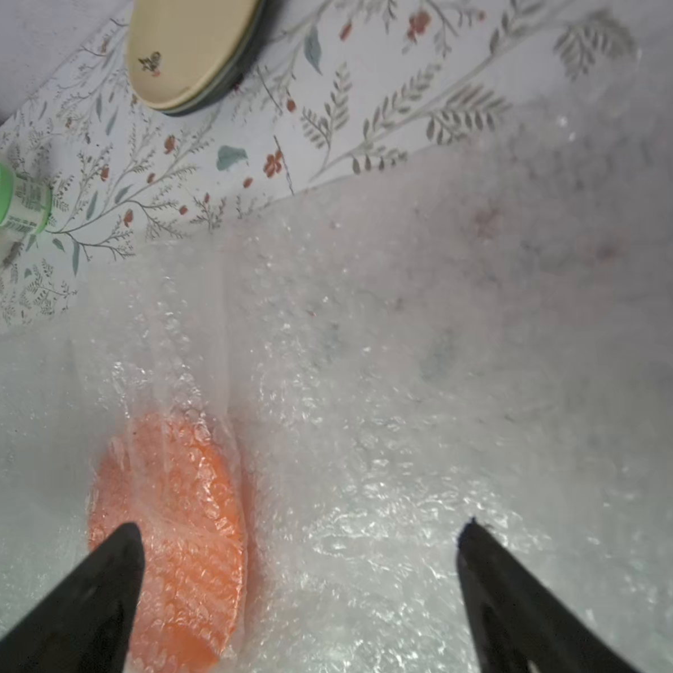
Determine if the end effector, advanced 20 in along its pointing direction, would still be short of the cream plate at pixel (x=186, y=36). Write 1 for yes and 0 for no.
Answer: 0
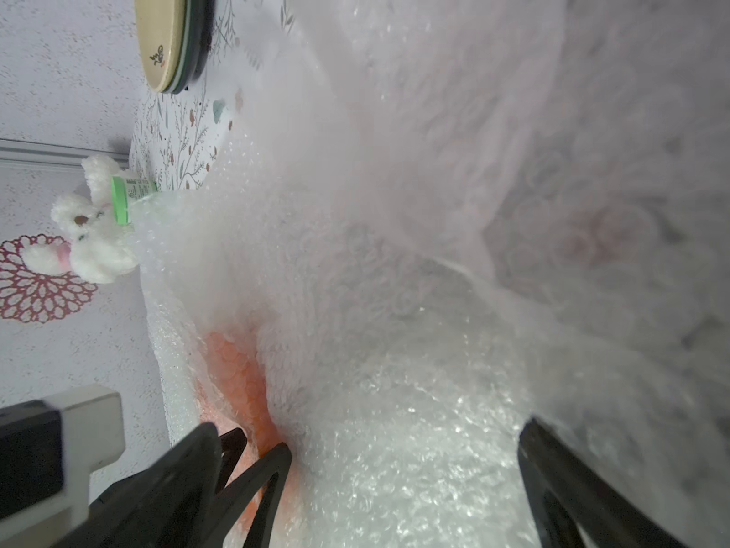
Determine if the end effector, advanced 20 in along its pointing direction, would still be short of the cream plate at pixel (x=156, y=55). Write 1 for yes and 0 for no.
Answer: 0
